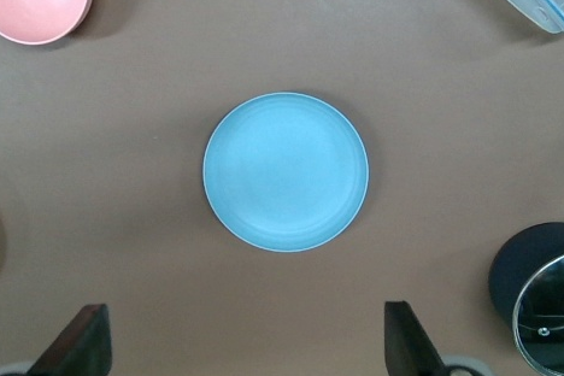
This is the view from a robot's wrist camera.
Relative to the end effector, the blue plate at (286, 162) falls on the right.
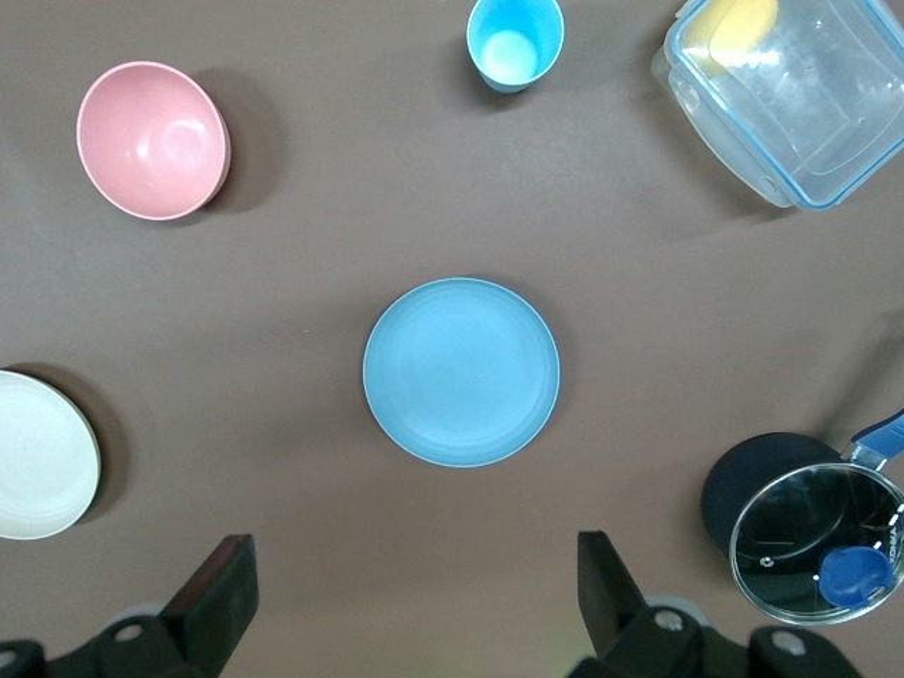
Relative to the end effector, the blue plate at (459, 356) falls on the right.
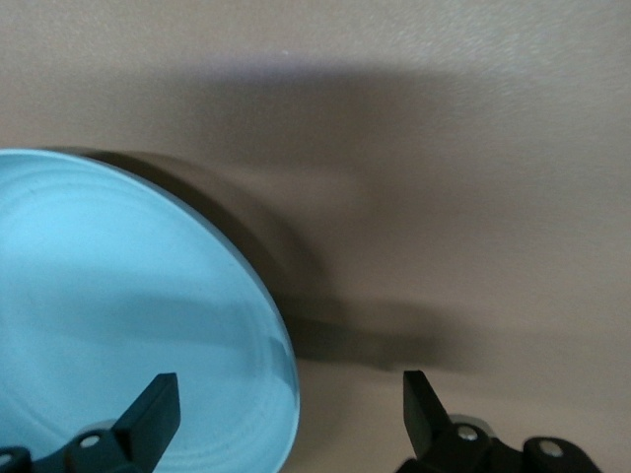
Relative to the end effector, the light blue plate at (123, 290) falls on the left.
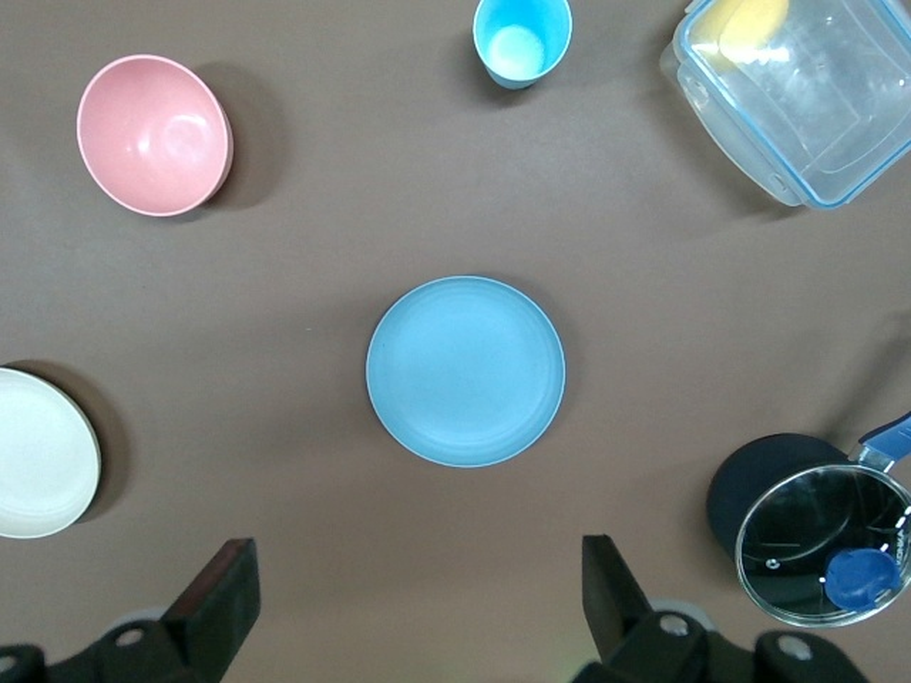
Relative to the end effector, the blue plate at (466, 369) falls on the right.
